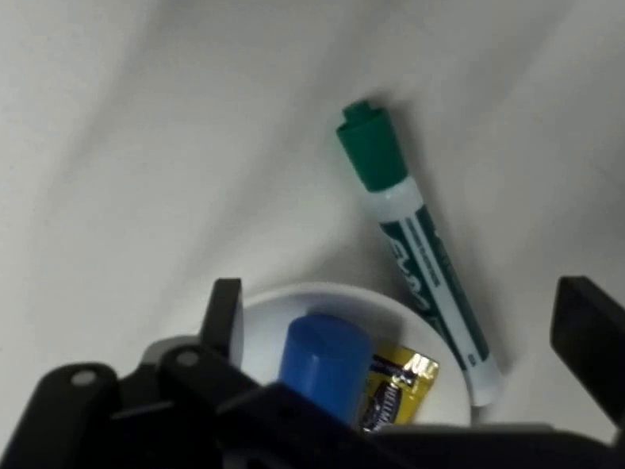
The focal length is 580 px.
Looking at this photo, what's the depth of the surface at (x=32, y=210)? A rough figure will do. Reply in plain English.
Along the camera's viewing axis, the surface at (x=32, y=210) is 19 cm out.
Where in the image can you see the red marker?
I can't tell, because I don't see any red marker.
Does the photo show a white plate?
yes
